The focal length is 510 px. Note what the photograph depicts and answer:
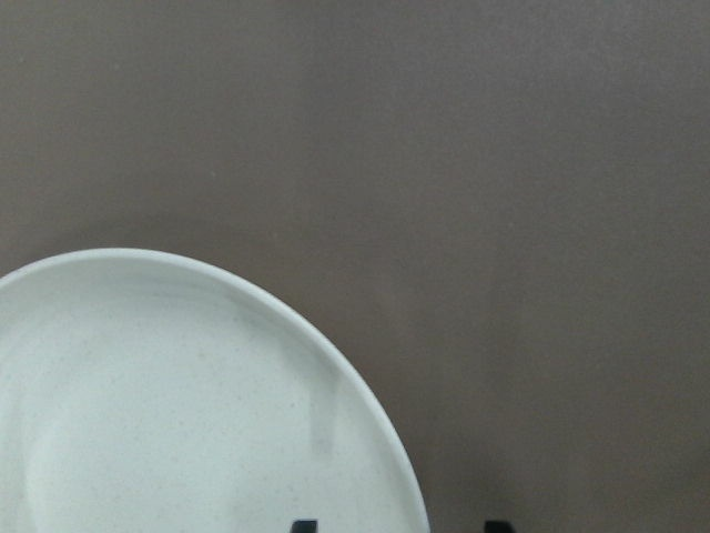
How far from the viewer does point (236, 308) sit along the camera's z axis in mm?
169

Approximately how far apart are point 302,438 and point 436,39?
13.5cm

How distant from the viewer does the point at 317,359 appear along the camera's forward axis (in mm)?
164

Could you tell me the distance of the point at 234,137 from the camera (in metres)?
0.178

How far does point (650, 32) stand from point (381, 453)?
14.8 centimetres

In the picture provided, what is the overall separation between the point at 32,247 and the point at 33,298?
0.034m

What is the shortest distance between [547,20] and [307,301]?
0.378 ft

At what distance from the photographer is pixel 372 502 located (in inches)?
6.40

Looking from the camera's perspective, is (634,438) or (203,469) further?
(203,469)

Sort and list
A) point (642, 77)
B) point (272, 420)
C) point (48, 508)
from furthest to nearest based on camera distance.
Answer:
point (48, 508) → point (272, 420) → point (642, 77)

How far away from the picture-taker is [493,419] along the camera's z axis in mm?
164

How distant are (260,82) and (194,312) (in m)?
0.081

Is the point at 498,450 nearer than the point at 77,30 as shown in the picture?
Yes

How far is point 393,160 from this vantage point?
166mm

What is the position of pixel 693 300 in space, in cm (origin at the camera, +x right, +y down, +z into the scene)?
(9.8, 1.0, 14.9)

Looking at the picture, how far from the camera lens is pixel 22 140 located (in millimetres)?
197

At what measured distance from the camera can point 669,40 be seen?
14.7cm

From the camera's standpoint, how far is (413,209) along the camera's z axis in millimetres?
166

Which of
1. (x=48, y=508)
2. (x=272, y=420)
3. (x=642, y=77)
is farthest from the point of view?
(x=48, y=508)

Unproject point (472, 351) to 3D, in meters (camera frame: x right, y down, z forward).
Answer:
(0.037, 0.028, 0.164)

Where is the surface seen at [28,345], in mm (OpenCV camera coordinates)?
(-117, 29, 183)

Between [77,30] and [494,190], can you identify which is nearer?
[494,190]

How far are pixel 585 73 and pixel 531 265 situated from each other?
0.059 meters
